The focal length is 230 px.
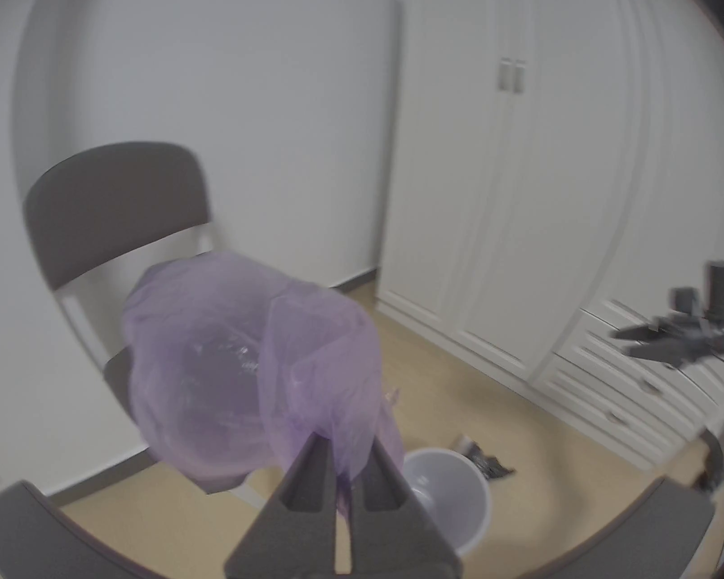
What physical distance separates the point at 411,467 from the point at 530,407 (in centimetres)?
65.9

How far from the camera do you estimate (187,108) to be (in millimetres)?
429

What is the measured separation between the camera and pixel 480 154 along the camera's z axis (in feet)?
2.121

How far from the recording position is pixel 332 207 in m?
1.000

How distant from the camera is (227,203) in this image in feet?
2.131

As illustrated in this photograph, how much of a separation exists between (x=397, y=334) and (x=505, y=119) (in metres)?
0.944

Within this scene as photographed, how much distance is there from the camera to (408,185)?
86.1 centimetres

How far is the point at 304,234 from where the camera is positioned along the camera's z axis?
0.943m

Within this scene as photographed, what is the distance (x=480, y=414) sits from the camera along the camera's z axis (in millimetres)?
752

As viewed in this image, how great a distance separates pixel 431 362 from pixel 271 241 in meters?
0.823

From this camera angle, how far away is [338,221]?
106.2 cm

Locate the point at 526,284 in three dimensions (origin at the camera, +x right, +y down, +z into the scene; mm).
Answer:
(547, -21, 692)

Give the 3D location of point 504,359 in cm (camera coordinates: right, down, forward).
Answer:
(56.4, 26.7, 81.8)

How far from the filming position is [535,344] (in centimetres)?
72.3

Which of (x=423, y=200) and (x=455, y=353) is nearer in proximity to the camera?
(x=423, y=200)

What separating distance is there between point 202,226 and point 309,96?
610 mm

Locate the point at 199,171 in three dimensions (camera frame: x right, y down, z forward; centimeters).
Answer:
(-36.5, -27.7, 42.6)

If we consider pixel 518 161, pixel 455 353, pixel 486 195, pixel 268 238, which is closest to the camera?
pixel 518 161

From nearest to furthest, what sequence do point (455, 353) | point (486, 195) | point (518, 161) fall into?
1. point (518, 161)
2. point (486, 195)
3. point (455, 353)

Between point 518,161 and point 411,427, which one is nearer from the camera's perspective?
point 518,161

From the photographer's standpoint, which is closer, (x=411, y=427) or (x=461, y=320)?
(x=411, y=427)

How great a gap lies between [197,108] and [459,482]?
3.834 feet

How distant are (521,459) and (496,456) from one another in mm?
100
